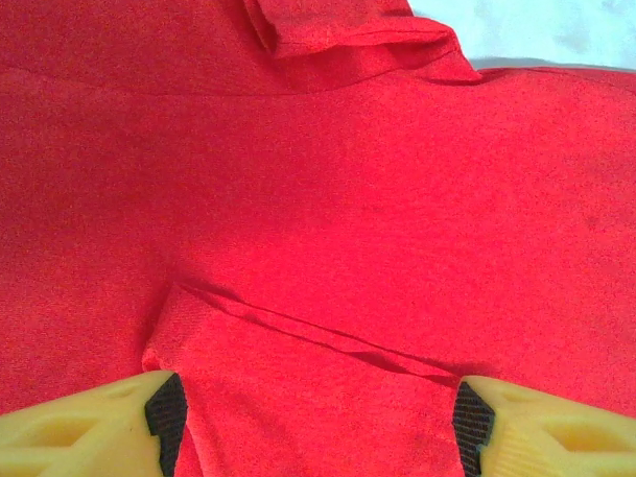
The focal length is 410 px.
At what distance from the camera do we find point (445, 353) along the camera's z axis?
0.642 feet

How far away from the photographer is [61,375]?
5.54 inches

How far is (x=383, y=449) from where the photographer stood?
7.06 inches

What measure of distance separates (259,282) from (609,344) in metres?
0.211

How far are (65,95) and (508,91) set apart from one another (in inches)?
8.01

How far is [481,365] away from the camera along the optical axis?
0.202 metres

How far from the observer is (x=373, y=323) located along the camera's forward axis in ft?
0.606

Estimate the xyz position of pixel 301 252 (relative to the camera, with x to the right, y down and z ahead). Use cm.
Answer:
(-0.7, 0.6, 17.4)

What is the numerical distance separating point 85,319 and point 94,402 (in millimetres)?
81

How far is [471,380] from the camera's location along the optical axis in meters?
0.086

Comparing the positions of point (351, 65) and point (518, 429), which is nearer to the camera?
point (518, 429)

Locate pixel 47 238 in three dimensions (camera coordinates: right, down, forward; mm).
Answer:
(-94, 0, 141)

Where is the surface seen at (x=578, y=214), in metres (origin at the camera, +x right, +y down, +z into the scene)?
(0.149, -0.014, 0.235)

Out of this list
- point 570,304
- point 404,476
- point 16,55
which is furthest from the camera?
point 570,304

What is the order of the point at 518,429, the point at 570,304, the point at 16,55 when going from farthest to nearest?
1. the point at 570,304
2. the point at 16,55
3. the point at 518,429

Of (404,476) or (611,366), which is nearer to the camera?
(404,476)

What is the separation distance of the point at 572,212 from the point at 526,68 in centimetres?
8.4

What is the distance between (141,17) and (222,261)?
0.098 meters

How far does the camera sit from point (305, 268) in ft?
0.572

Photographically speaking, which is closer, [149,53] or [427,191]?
[149,53]

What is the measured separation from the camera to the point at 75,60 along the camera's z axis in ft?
0.484

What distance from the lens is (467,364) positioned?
199mm

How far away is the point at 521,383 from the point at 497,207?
0.093 m
